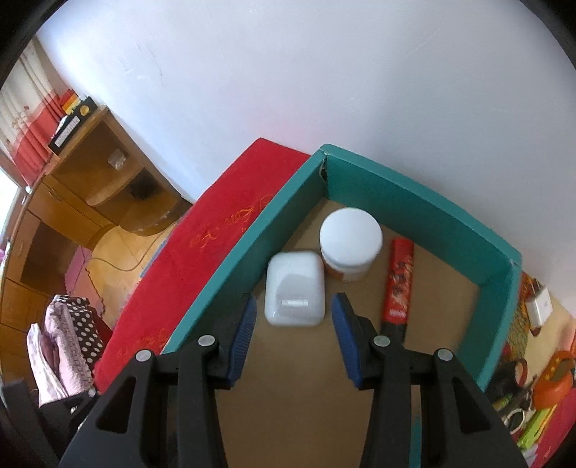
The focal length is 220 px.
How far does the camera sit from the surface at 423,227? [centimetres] Roughly 14.7 centimetres from the viewpoint.
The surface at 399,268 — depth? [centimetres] Looks like 15.4 centimetres.
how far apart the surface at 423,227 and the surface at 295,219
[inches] Estimated: 4.0 inches.
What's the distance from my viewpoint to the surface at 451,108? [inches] 3.6 inches from the camera.
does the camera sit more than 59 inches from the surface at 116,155 no
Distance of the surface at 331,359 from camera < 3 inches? no
